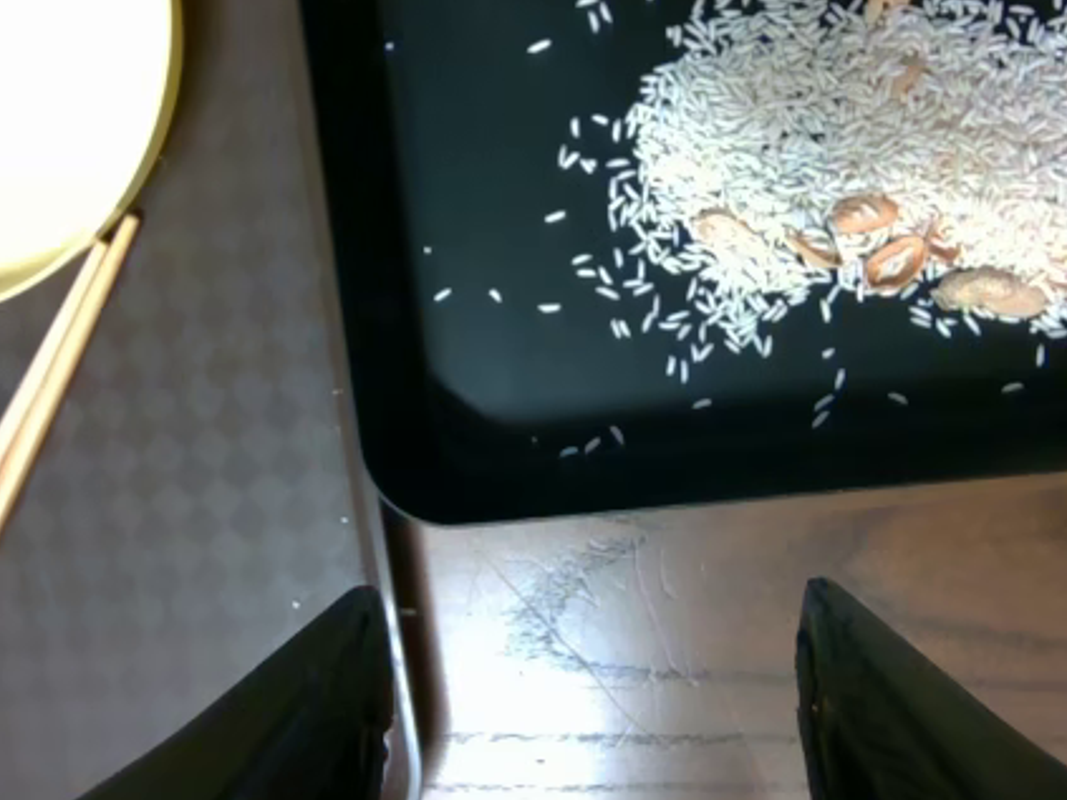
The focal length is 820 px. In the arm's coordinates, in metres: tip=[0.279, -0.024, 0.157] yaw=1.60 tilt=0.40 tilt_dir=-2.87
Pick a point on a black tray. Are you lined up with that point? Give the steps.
Black tray: at (493, 384)
Spot straight below the gripper: (634, 442)
Error right in the image ≈ -0.046 m
Error up in the image ≈ 0.017 m
Image right, in the arm's axes = (cos(yaw), sin(yaw)) = (cos(1.60), sin(1.60)) = (-0.029, 1.000)
Image up, in the arm's axes = (-sin(yaw), cos(yaw)) = (-1.000, -0.029)
Move = error right · image right + error up · image up = -0.046 · (-0.029, 1.000) + 0.017 · (-1.000, -0.029) = (-0.016, -0.046) m
Goal = tip + move = (0.279, -0.024) + (-0.016, -0.046) = (0.263, -0.070) m
Distance to move = √((-0.016)² + (-0.046)²) = 0.049 m
Lined up (within 0.02 m)? 0.049 ≥ 0.02, so no
